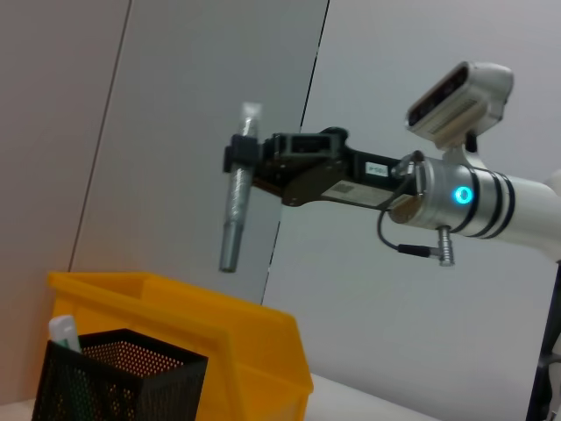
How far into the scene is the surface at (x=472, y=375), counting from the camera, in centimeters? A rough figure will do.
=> Maybe 73 cm.
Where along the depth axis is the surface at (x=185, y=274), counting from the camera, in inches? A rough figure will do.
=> 26 in, roughly.
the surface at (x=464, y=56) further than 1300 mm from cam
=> No.
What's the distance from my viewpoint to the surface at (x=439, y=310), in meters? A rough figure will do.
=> Somewhere near 0.76 m.
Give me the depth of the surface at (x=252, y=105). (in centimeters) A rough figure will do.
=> It's 73 cm away.
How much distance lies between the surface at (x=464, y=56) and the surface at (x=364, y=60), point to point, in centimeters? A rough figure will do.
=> Approximately 15 cm.
